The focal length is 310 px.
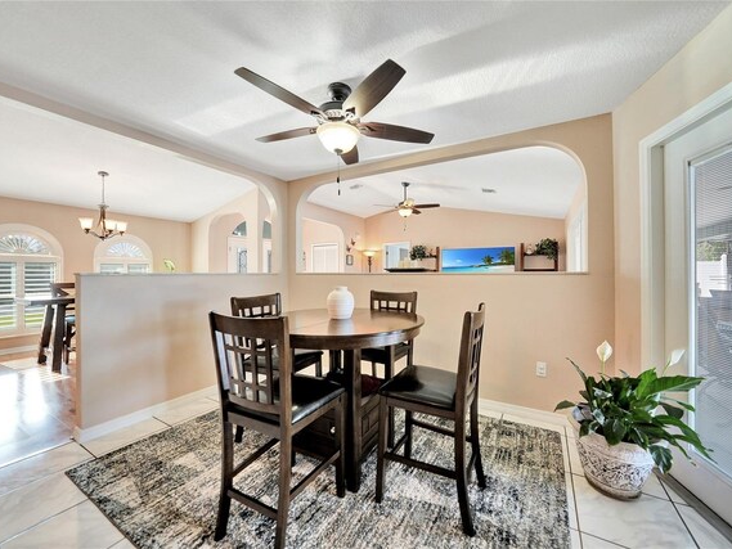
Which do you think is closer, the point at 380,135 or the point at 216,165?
the point at 380,135

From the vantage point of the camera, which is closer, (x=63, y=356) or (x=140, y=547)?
(x=140, y=547)

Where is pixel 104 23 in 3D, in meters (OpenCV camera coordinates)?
(-1.23, -1.19, 1.51)

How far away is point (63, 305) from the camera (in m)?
3.71

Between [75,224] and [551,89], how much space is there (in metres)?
6.93

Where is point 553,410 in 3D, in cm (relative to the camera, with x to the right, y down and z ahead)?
(151, 109, 239)

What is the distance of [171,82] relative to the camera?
1945mm

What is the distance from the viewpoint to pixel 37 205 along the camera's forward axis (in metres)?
4.94

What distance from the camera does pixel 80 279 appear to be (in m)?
2.30

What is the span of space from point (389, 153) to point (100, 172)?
398 centimetres

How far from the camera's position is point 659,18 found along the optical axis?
4.39ft

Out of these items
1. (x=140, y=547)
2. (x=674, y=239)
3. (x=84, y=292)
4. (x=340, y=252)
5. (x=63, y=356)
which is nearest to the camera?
(x=140, y=547)

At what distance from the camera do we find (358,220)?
325 inches

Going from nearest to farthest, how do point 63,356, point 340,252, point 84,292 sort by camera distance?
point 84,292 → point 63,356 → point 340,252

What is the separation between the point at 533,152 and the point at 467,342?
2.72m

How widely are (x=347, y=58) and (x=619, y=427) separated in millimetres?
2388

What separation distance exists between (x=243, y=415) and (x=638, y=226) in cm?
251

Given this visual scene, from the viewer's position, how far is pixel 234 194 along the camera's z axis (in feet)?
18.1

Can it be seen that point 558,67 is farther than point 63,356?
No

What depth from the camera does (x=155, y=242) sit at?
249 inches

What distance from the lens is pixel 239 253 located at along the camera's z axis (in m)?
7.13

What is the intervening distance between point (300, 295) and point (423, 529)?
280 centimetres

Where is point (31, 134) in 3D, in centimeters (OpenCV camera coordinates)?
(-339, -143, 326)
